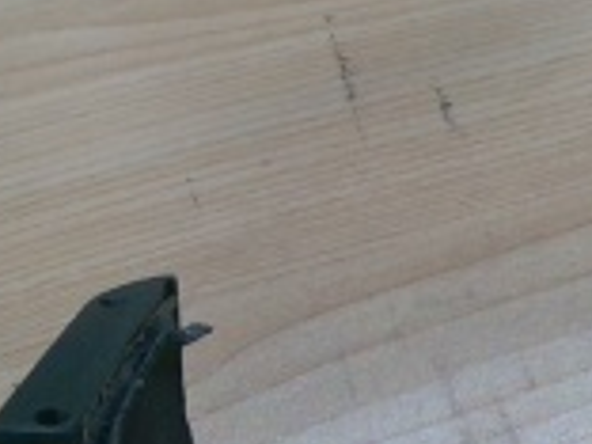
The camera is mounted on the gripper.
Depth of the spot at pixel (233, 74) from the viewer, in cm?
21.5 cm.
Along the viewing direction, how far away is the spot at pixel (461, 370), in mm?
166 mm from the camera.
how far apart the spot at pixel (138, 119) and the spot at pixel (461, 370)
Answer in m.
I get 0.103 m.
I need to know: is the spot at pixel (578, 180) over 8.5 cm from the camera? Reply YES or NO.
YES
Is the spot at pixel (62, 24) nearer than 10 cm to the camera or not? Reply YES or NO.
NO
